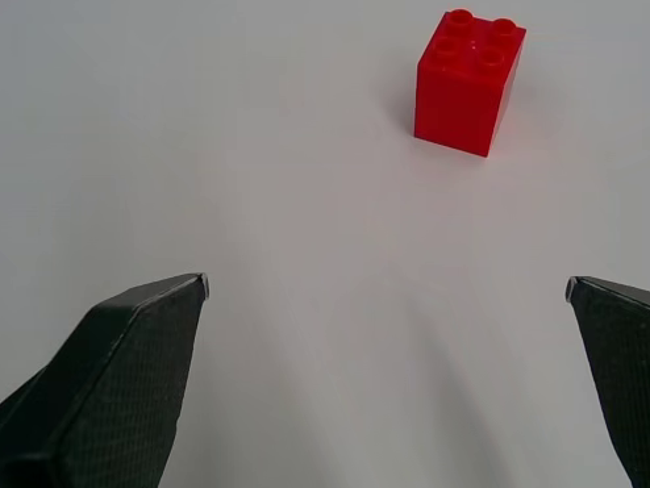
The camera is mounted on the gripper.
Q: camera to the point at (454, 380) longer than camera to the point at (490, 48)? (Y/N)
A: N
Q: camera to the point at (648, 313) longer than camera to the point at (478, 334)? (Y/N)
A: N
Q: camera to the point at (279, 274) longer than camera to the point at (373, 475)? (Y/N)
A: Y
